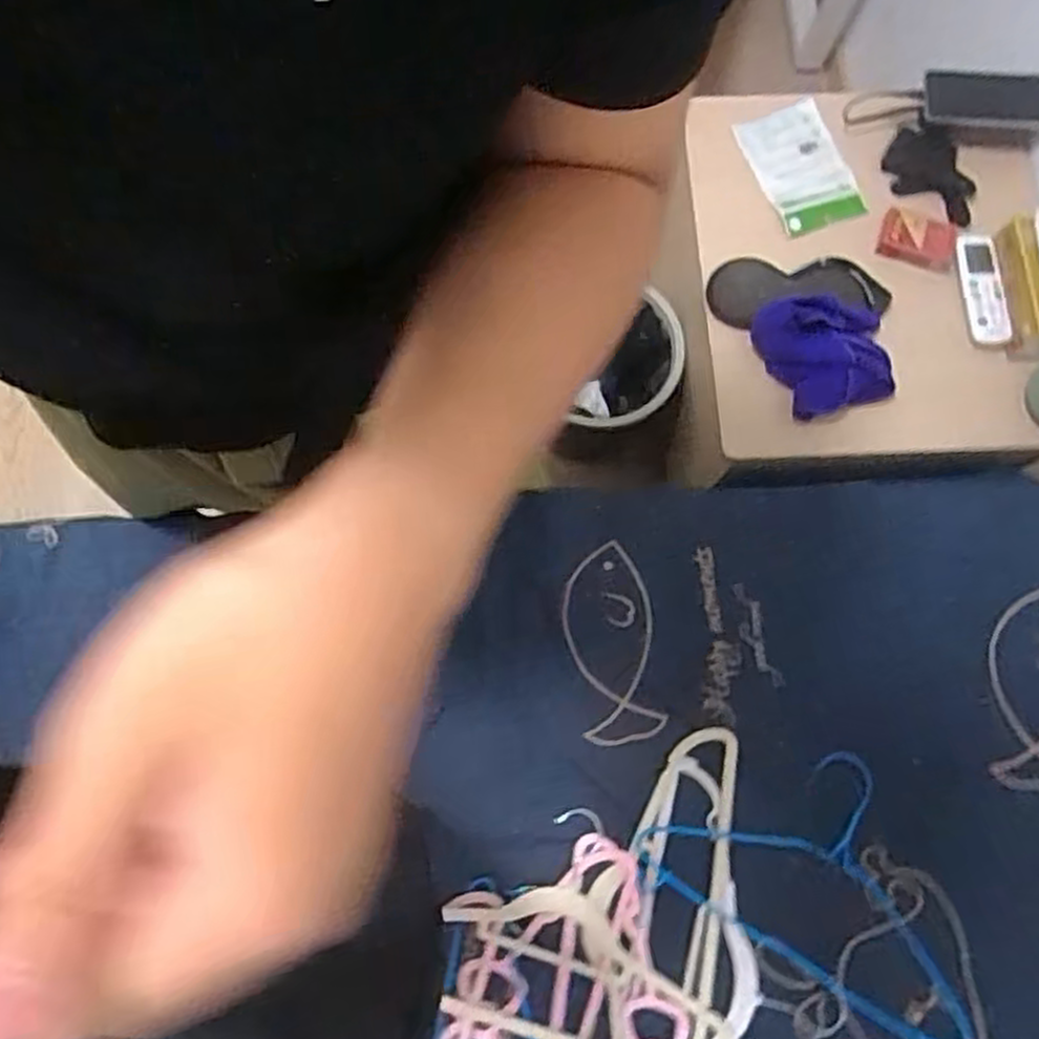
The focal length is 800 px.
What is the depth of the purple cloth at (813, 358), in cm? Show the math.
Edge pixels: (755, 353), (879, 318)
Real span ≈ 14.1 cm
Span in the image = √((879 - 755)² + (353 - 318)²) = 129 px
Depth = focal length · real span / span in the image = 800 · 14.1 / 129 = 87.4 cm
